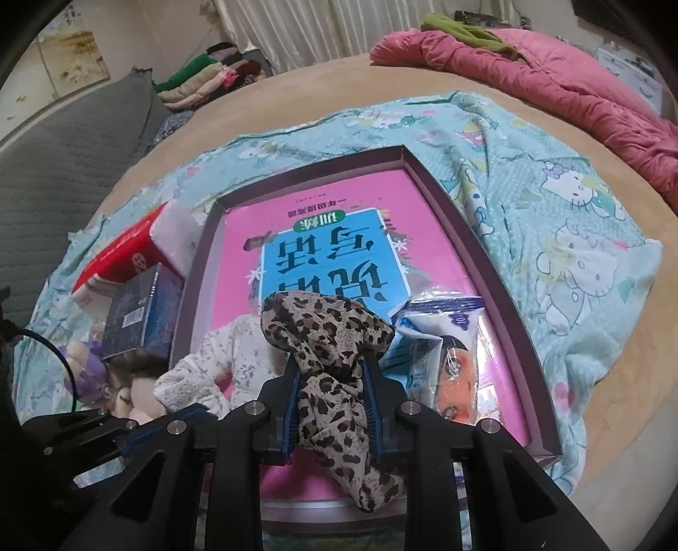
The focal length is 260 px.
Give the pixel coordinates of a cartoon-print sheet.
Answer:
(572, 254)

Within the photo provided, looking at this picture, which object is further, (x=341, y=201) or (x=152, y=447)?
(x=341, y=201)

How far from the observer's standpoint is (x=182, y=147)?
63.6 cm

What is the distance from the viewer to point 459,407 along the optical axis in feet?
0.342

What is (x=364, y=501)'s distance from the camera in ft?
0.227

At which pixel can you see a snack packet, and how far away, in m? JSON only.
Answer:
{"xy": [441, 352], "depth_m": 0.118}

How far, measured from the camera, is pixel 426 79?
511 mm

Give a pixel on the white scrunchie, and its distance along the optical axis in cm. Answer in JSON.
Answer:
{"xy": [212, 365], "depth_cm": 15.6}

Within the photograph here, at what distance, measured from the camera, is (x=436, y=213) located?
212 mm

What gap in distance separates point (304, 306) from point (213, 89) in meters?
1.923

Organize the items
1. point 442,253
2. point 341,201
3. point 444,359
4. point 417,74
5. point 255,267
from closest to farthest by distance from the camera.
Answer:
point 444,359 → point 442,253 → point 255,267 → point 341,201 → point 417,74

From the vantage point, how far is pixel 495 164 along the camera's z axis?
0.224 m

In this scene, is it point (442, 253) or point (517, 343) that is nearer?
point (517, 343)

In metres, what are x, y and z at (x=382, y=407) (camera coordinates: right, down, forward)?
(0.016, 0.039, 0.081)

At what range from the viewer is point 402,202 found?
232mm

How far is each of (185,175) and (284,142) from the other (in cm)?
23.4

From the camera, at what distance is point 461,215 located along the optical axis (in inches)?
6.68

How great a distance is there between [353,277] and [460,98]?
1.491 feet

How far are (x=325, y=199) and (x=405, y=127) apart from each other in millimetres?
213

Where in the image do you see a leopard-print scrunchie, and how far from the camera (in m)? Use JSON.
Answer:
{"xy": [326, 335], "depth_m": 0.115}

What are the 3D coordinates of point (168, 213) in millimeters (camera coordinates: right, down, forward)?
(-156, -72, 202)
